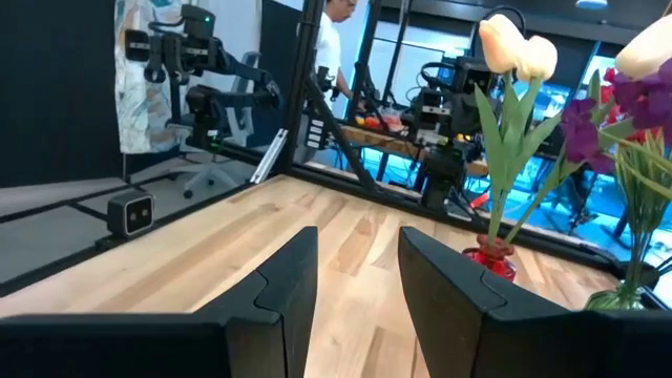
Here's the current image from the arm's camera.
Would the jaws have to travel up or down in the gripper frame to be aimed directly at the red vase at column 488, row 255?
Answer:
Down
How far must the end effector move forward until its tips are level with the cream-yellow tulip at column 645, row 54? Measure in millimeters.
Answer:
About 157 mm
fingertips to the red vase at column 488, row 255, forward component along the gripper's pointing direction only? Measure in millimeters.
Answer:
About 180 mm
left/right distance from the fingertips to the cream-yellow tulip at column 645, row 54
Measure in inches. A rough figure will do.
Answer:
Right: 8 in
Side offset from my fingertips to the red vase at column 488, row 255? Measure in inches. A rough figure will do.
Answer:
Right: 5 in
